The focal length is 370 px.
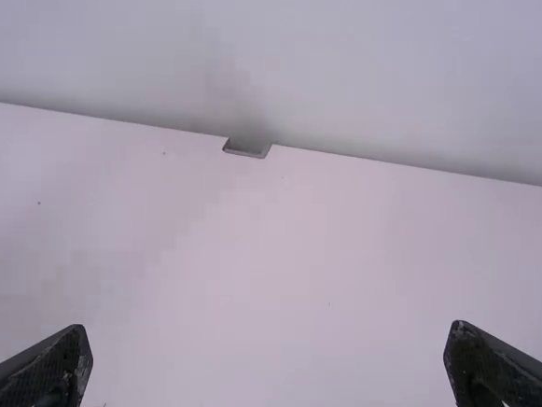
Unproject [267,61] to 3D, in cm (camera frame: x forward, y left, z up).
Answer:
(44.3, 0.5, 17.1)

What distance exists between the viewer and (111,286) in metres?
0.38

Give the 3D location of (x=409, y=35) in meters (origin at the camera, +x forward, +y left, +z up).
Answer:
(0.369, -0.138, 0.169)

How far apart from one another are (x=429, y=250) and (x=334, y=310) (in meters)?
0.12

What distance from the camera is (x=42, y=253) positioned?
414 millimetres

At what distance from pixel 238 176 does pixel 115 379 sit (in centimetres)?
26.2

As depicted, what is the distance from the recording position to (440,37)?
1.183ft

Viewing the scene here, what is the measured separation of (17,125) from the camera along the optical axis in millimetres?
598

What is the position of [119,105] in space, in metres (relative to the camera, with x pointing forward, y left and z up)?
(0.585, 0.243, 0.158)

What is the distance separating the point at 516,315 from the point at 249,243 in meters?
0.26

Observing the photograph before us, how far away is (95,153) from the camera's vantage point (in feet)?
1.74

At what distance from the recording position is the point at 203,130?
1.847ft

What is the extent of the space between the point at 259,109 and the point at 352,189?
6.66 inches

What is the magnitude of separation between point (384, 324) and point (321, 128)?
0.27m

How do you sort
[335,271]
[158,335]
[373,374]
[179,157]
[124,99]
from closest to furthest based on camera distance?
[373,374]
[158,335]
[335,271]
[179,157]
[124,99]

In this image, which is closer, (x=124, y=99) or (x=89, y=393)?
(x=89, y=393)

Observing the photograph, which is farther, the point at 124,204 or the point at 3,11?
the point at 3,11

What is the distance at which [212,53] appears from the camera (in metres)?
0.46

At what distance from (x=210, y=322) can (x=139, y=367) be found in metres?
0.07

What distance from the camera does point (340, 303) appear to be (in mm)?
342

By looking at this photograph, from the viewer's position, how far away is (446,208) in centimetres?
40.5

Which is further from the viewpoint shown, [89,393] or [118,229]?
[118,229]

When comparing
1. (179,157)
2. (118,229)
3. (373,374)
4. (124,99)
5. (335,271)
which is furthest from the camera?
(124,99)
